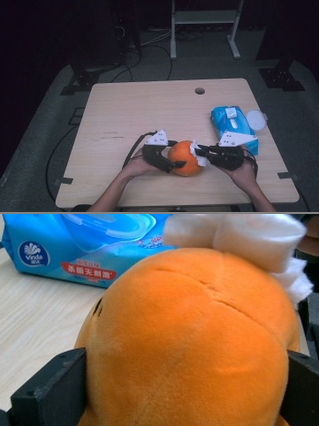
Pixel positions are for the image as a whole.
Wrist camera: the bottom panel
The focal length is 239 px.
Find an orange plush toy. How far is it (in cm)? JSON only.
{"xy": [183, 366], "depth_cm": 6.6}
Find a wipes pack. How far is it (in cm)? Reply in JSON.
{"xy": [83, 247], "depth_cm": 24.5}
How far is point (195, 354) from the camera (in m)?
0.066
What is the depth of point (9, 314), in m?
0.236
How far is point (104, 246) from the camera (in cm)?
24.4
